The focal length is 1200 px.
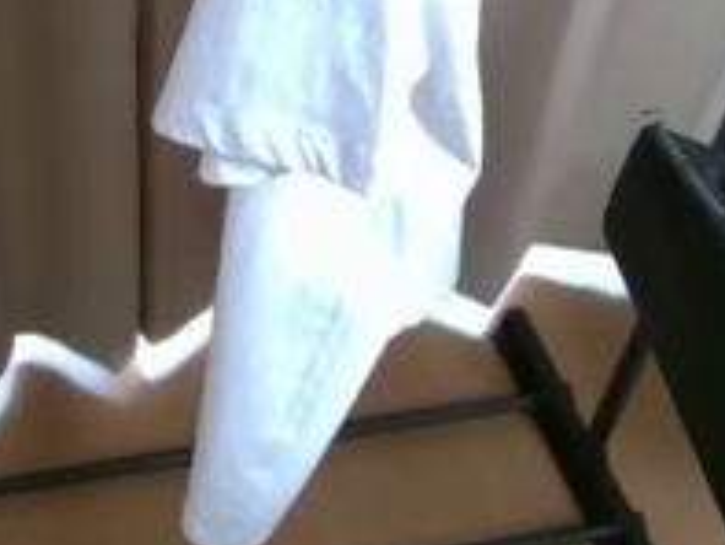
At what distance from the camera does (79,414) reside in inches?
51.61

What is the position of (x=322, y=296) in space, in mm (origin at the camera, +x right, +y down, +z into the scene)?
(-26, 14, 715)

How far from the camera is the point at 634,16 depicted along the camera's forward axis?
1.245 metres

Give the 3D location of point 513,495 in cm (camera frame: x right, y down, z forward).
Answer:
(14.7, 23.0, 132.2)

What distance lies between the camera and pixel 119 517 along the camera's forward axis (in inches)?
48.44

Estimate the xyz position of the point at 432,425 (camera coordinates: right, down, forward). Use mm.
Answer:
(68, 165, 1363)

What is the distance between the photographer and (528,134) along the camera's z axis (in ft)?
4.214

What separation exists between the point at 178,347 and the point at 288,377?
2.041 ft

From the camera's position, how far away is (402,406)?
138.0cm

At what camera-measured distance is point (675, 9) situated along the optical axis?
125.7 cm

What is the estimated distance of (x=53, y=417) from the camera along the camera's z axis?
1302mm

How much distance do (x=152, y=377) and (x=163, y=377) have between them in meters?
0.013

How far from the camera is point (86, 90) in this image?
1054mm

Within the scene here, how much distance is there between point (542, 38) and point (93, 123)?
43.4cm

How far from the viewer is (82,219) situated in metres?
1.172
